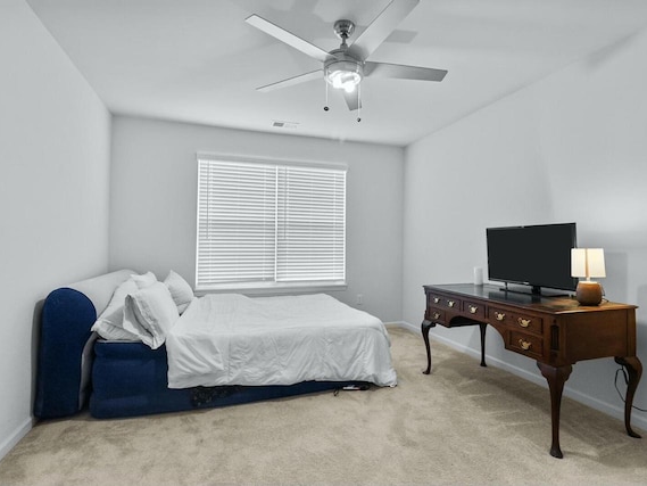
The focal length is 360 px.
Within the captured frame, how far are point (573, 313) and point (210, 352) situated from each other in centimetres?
232

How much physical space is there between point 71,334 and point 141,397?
62 centimetres

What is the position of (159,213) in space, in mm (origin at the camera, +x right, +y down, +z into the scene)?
(-1935, -349, 4312)

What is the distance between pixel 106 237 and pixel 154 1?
8.84ft

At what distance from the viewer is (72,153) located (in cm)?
292

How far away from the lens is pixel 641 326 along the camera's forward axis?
2.40m

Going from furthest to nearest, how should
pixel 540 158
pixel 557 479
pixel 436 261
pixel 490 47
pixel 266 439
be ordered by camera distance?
pixel 436 261, pixel 540 158, pixel 490 47, pixel 266 439, pixel 557 479

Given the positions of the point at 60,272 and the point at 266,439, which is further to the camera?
the point at 60,272

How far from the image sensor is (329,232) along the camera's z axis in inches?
197

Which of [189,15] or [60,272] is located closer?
[189,15]

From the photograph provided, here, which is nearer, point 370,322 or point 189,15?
point 189,15

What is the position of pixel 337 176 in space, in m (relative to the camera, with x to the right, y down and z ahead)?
(0.19, -0.91, 5.03)

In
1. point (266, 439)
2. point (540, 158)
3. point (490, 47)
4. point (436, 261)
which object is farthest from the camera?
point (436, 261)

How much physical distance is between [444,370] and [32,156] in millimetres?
3603

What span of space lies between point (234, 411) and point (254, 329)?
1.89 feet

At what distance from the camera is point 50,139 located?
2517 millimetres

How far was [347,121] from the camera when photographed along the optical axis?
424 centimetres

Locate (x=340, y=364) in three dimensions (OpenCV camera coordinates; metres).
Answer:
(0.13, 0.95, 2.85)

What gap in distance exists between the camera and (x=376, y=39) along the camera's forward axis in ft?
6.78

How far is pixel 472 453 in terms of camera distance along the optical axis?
6.77 ft

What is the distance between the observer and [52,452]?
2.05 metres

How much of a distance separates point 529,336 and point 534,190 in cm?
151

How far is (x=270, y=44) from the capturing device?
261cm
